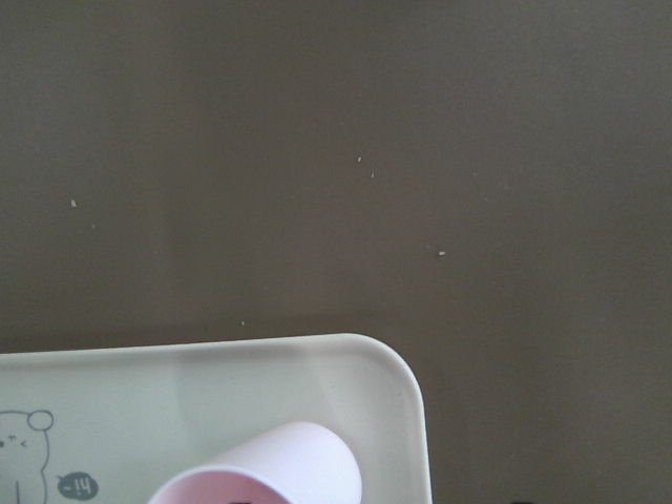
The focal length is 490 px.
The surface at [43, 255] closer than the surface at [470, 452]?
no
